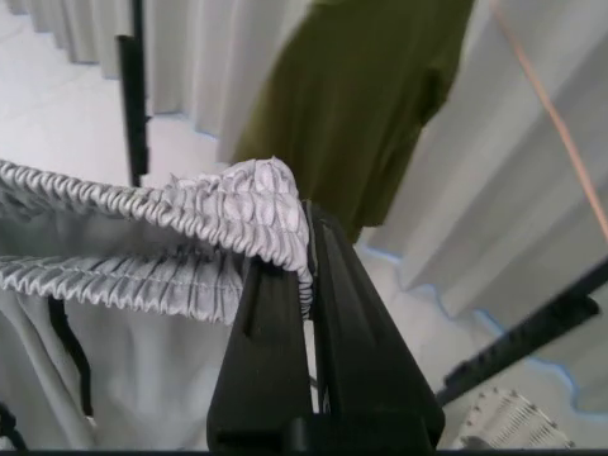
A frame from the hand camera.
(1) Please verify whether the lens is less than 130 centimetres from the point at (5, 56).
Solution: no
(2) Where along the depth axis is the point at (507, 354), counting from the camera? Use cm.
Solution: 58.7 centimetres
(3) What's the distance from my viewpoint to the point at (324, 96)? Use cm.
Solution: 45.4 centimetres
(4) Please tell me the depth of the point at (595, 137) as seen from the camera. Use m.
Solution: 0.910 metres
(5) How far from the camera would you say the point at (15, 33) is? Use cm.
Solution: 179.7 centimetres
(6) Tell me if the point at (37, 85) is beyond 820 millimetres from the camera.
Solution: yes
